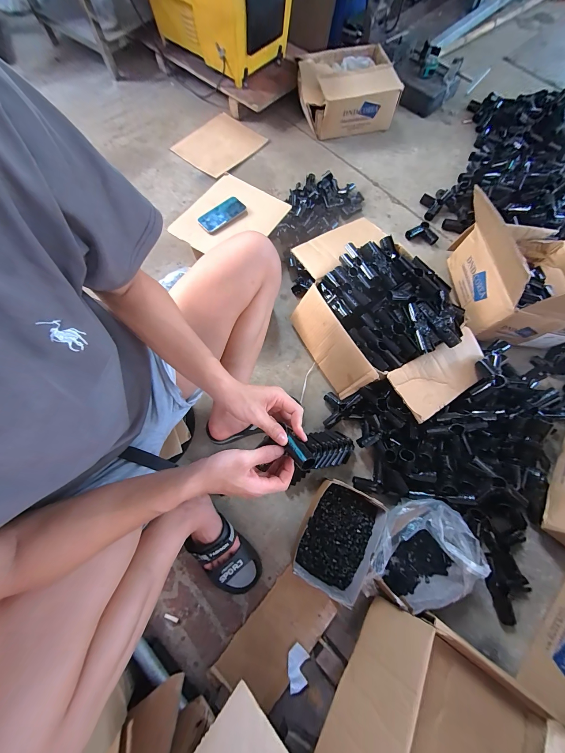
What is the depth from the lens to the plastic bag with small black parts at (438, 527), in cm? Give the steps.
Edge pixels: (369, 571), (490, 571)
Physical size across the view ≈ 26.5 cm
Apparent size = 490 - 369 = 121 px
Focal length ≈ 270 px
Distance from the camera = focal length * physical size / apparent size = 270 * 26.5 / 121 = 59.1 cm
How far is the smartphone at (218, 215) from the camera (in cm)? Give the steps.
Edge pixels: (202, 228), (242, 202)
Physical size across the view ≈ 14.3 cm
Apparent size = sqrt((242 - 202)^2 + (228 - 202)^2) = 48 px
Distance from the camera = focal length * physical size / apparent size = 270 * 14.3 / 48 = 80.4 cm
